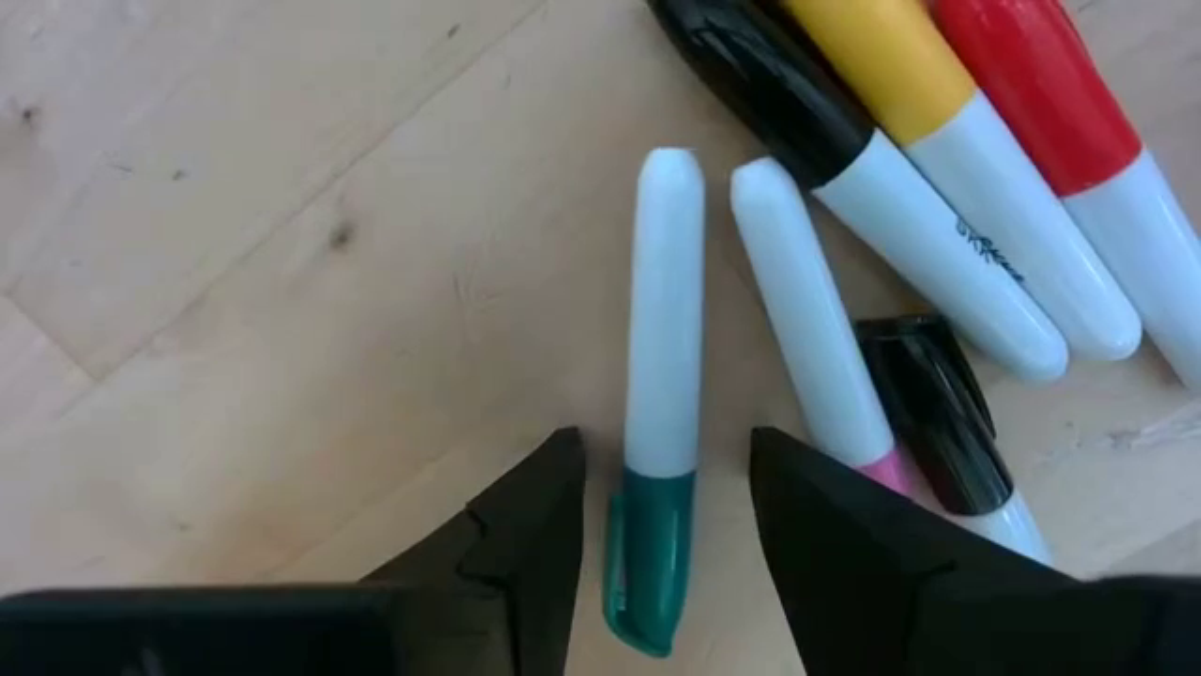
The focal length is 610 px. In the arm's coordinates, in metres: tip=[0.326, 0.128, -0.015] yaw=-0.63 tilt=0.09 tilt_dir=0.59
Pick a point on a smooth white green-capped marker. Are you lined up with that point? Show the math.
Smooth white green-capped marker: at (655, 376)
Going straight down, the gripper lands at: (661, 450)
Gap right in the picture ≈ -0.003 m
Gap up in the picture ≈ 0.019 m
Picture right, in the arm's axes = (cos(yaw), sin(yaw)) = (cos(-0.63), sin(-0.63)) = (0.808, -0.589)
Picture up, in the arm's axes = (-sin(yaw), cos(yaw)) = (0.589, 0.808)
Move = gap right × picture right + gap up × picture up = -0.003 × (0.808, -0.589) + 0.019 × (0.589, 0.808) = (0.009, 0.017) m
New position = tip + move = (0.326, 0.128) + (0.009, 0.017) = (0.335, 0.145) m
Distance to move = √(0.009² + 0.017²) = 0.019 m
Lined up (within 0.02 m)? 0.019 < 0.02, so yes
